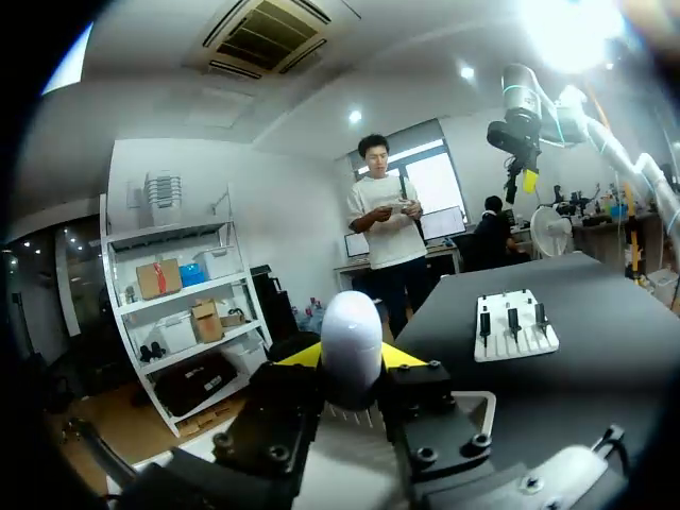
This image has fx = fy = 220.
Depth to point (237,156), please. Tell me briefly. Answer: Point (237,156) sits about 220 cm away.
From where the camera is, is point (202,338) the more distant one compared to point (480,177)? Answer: no
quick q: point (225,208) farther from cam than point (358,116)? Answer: no
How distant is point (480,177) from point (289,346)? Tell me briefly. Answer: Somewhere around 295 cm.
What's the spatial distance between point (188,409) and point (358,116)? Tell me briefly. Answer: Just about 344 cm.
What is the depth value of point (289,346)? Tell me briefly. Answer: Looks like 113 cm.
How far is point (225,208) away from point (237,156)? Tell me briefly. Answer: My estimate is 71 cm.
